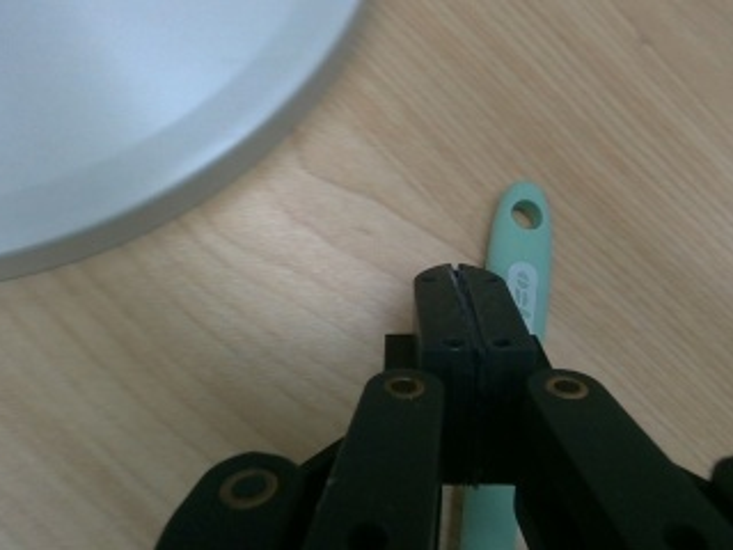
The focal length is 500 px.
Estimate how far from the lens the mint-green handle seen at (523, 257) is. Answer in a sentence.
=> I'd say 114mm.
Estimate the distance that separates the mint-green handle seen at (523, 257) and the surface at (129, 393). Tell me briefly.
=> Somewhere around 90mm.
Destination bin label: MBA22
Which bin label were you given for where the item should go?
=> MBA22
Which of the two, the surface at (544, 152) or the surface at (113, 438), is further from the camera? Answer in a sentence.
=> It would be the surface at (544, 152).
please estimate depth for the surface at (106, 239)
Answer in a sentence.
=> That's 108mm.
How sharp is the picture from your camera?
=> The picture is a little soft and grainy, though the main shapes are still clear.
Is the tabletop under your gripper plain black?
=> No, it's light wood-grain.
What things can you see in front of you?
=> I can see part of a round, pale grey object and a mint-green handle with a hole in its end on a wooden surface, with my black gripper above it.
